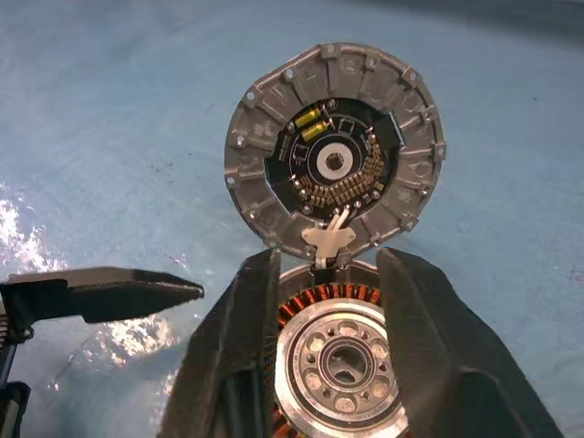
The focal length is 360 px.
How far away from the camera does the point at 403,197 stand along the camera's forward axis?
16.3cm

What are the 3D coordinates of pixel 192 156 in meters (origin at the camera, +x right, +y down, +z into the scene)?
(-0.075, -0.049, 0.282)

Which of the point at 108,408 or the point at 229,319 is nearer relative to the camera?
the point at 229,319

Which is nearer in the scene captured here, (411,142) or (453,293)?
(453,293)

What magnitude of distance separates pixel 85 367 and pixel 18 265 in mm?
92

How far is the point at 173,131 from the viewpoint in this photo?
1.000 ft

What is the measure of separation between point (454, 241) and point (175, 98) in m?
0.273

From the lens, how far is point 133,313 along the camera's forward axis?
0.153m

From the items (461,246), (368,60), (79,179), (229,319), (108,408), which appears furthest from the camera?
(79,179)

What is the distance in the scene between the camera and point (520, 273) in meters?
0.203

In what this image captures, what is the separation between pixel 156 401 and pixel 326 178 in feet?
0.429

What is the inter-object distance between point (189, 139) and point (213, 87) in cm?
8.1

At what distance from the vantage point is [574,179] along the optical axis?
0.250 meters

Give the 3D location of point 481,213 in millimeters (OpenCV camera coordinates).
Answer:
(128, -3, 235)

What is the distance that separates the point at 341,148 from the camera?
15.4 cm

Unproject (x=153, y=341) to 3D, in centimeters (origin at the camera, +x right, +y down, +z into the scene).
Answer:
(-7.0, 6.5, 18.9)

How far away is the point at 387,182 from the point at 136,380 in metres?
0.153

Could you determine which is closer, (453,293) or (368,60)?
(453,293)

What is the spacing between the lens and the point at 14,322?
0.466ft

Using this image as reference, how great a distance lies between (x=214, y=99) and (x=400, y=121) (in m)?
0.228

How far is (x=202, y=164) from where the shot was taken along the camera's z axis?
0.902 feet

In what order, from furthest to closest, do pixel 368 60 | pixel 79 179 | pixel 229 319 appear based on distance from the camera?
pixel 79 179, pixel 368 60, pixel 229 319

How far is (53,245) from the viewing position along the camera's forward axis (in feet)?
0.762
